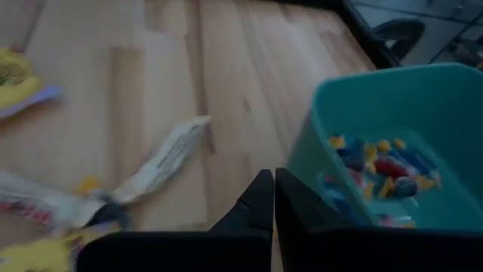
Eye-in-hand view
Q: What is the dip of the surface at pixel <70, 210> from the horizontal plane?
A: about 18 degrees
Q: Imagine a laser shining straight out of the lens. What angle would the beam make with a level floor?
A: about 52 degrees
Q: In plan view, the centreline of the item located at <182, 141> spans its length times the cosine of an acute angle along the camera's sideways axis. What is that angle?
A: about 59 degrees
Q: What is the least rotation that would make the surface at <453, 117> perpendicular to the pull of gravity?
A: about 83 degrees
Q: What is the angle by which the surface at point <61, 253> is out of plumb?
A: about 87 degrees
